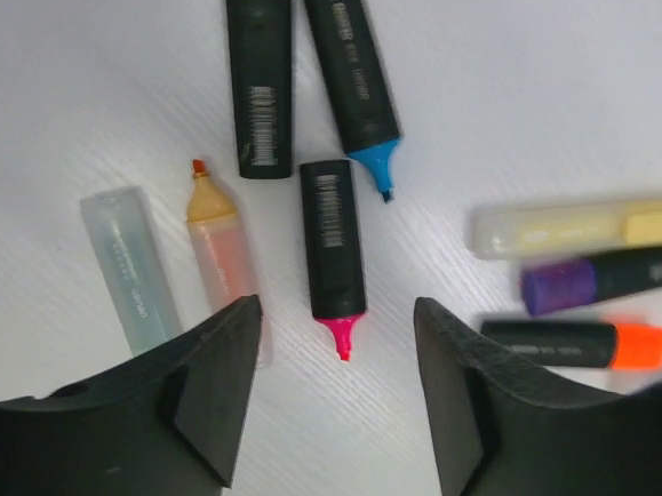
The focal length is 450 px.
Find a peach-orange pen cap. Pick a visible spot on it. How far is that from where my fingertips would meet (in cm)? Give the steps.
Where the fingertips would meet: at (336, 305), depth ≈ 14.9 cm
Peach-orange pen cap: at (641, 348), depth ≈ 23.4 cm
Ahead = object depth - fingertip depth = 23.4 - 14.9 = 8.5 cm
Right of the fingertips ≈ 15.8 cm
Down from the fingertips ≈ 3.2 cm
Straight-line distance = sqrt(ahead^2 + right^2 + down^2) = sqrt(8.5^2 + 15.8^2 + 3.2^2) = 18.2 cm
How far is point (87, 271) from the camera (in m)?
0.200
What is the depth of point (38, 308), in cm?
20.2
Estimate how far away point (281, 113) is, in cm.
18.2
